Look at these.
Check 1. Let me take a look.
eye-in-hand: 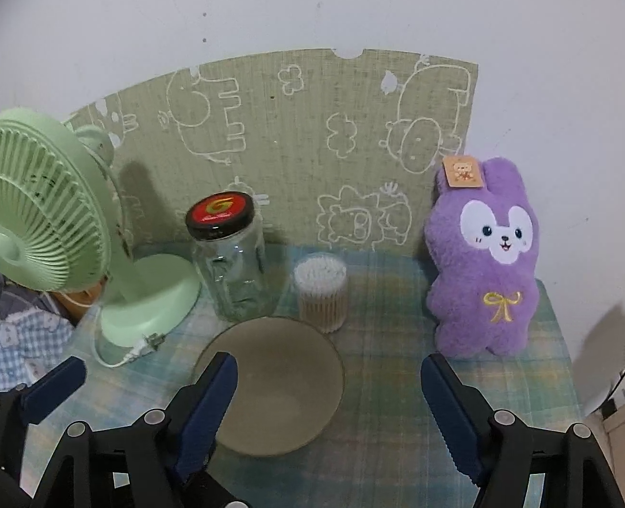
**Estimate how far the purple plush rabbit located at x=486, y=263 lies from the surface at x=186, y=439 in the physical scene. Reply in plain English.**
Around 10.9 inches, point to point.

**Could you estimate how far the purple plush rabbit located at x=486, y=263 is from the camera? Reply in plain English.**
Roughly 9.8 inches from the viewpoint.

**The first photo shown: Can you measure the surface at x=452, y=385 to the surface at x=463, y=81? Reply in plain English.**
The distance is about 12.0 inches.

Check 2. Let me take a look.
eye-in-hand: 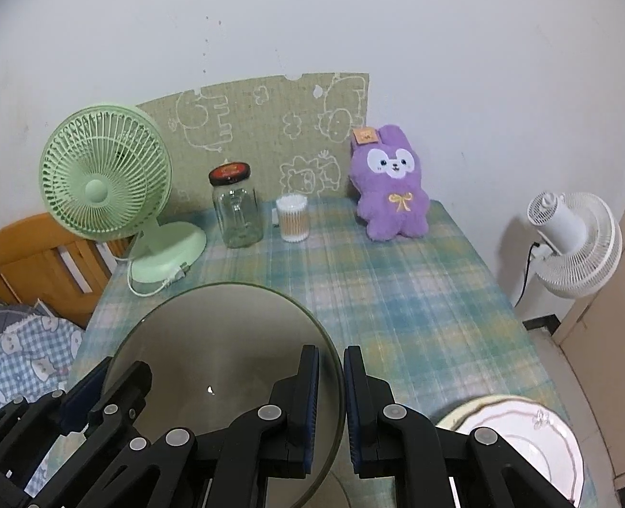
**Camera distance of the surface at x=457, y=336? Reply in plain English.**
Estimated at 13.8 inches.

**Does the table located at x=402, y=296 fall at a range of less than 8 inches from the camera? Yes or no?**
no

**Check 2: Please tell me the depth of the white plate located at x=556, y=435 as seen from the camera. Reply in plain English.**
About 7.0 inches from the camera.

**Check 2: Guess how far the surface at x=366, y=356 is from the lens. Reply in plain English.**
It's 13.5 inches away.

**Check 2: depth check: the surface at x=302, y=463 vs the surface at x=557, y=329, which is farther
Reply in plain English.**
Probably the surface at x=557, y=329.

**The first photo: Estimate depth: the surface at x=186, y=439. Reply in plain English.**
That's 2.6 inches.

